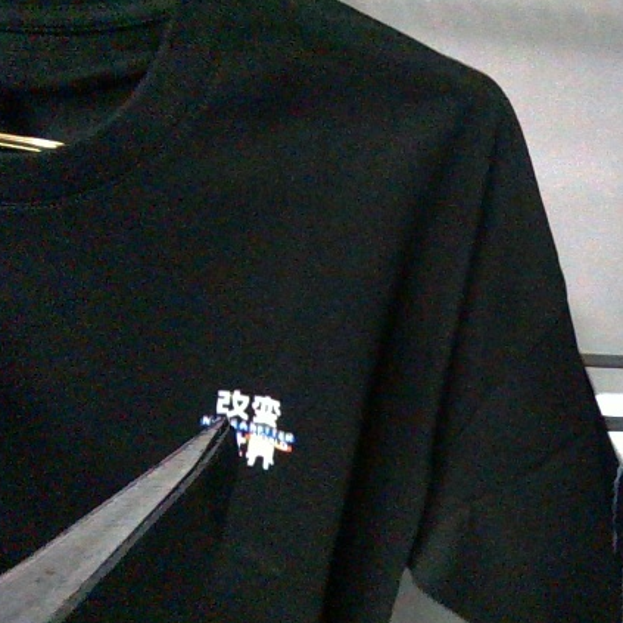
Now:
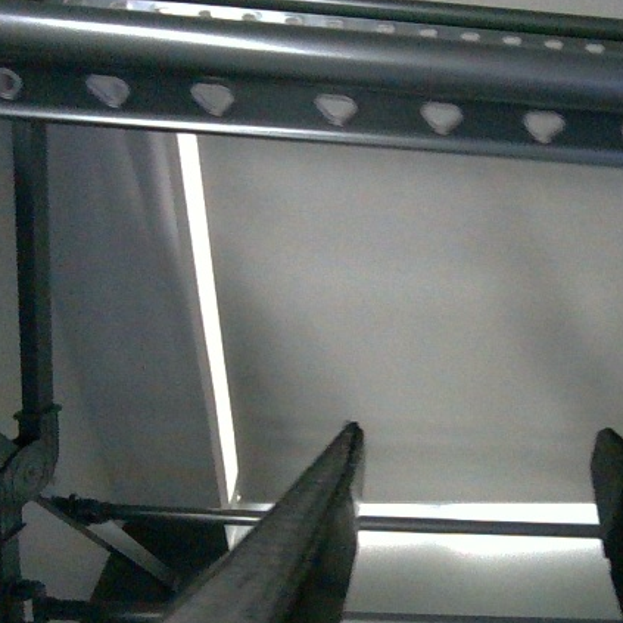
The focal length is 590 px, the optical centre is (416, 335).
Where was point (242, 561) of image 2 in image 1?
on the gripper
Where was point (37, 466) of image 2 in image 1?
hidden
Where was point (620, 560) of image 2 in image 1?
on the gripper
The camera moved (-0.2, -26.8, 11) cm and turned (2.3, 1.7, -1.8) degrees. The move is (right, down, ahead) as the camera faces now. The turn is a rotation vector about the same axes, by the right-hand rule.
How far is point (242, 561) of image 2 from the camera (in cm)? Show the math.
Same point in image 1: it moves with the camera, so can't triangulate
Estimated depth ≈ 6.7 cm
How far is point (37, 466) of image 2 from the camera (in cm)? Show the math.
Same point in image 1: hidden, so can't triangulate
Estimated depth ≈ 84.1 cm
